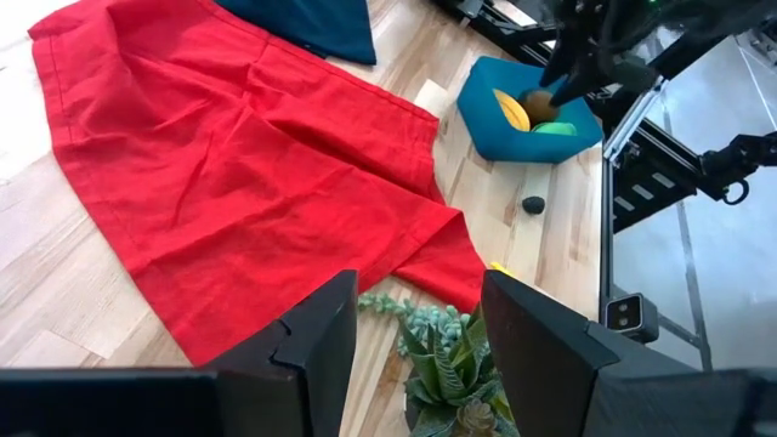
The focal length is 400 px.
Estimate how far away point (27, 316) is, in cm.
24.7
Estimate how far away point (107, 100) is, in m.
0.316
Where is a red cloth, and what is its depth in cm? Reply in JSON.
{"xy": [244, 159], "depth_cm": 35.6}
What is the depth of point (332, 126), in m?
0.407
